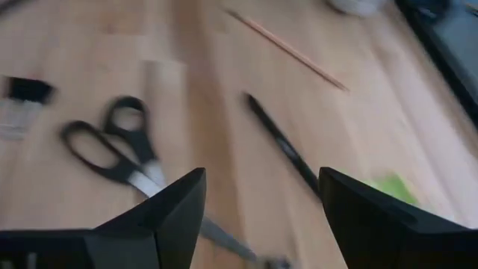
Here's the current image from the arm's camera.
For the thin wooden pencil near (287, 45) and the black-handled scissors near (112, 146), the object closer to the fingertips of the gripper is the black-handled scissors.
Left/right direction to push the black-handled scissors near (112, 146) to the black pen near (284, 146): right.
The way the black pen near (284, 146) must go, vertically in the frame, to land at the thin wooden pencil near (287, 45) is up.
